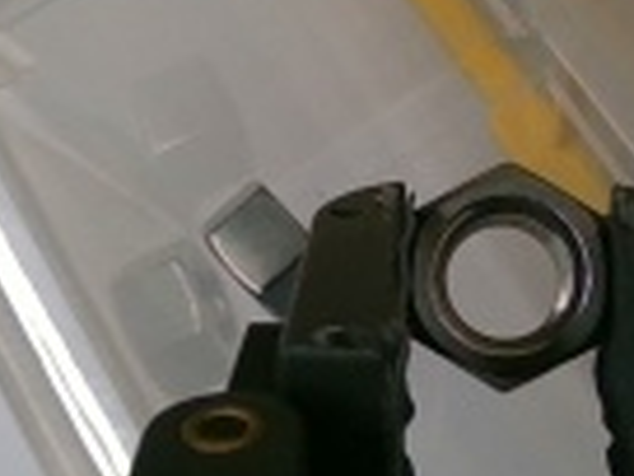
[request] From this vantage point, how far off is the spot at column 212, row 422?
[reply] 72 mm
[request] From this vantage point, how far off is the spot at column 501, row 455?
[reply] 272 mm
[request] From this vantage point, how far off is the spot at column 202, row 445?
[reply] 70 mm
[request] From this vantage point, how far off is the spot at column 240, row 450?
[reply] 68 mm
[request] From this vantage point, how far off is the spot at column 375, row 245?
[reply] 90 mm
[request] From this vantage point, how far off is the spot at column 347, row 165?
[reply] 298 mm
